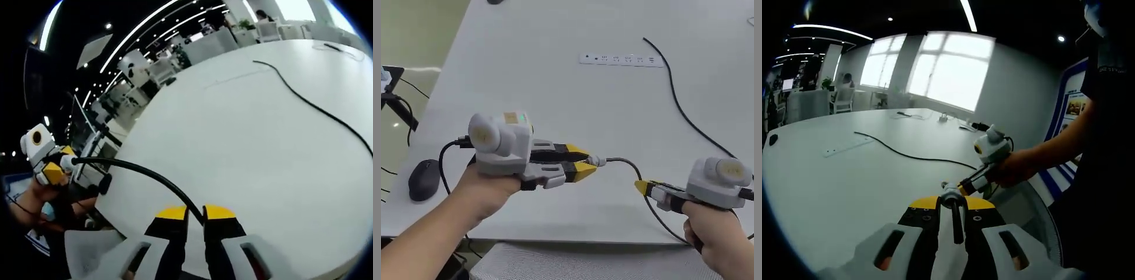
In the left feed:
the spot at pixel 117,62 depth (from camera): 170.6 in
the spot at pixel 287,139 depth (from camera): 7.0 in
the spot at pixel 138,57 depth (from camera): 178.8 in
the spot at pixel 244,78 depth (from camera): 15.6 in
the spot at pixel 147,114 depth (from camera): 27.2 in
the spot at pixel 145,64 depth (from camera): 185.9 in
